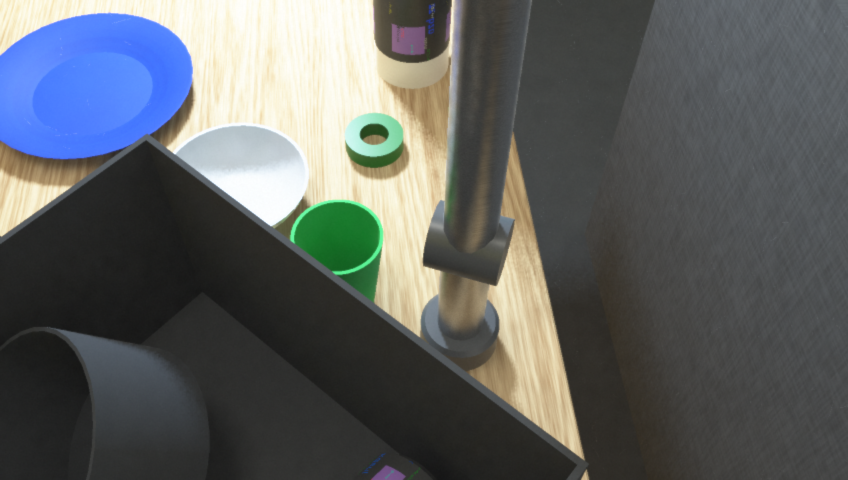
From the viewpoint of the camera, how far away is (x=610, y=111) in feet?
6.99

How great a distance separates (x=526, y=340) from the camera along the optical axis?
0.79m

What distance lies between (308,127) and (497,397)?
510 millimetres

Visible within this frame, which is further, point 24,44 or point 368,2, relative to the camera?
point 368,2

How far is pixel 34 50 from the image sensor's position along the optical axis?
0.98m

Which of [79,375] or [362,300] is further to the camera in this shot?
[79,375]

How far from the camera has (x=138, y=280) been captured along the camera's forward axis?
71.9 centimetres

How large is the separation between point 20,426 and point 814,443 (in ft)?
2.74

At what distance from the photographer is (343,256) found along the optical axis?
0.79 m

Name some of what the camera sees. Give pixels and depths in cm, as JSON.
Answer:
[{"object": "plate", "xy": [91, 85], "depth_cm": 96.5}, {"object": "cup", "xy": [343, 241], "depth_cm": 77.4}]

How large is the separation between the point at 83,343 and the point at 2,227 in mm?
355

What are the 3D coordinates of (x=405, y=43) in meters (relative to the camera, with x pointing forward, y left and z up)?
(0.922, 0.020, 0.216)

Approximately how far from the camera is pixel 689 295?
1313 mm

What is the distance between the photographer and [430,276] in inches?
32.58

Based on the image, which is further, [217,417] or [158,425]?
[217,417]

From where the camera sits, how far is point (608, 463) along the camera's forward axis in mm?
1593

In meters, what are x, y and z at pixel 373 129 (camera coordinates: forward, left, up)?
(0.927, 0.056, 0.122)

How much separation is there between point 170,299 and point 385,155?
0.887ft
